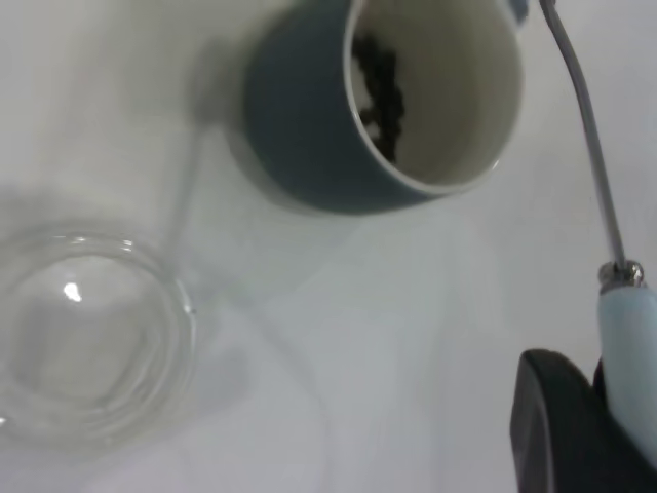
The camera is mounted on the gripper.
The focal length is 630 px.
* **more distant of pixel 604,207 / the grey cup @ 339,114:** pixel 604,207
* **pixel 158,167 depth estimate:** 27cm
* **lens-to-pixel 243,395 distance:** 30cm
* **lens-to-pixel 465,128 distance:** 27cm
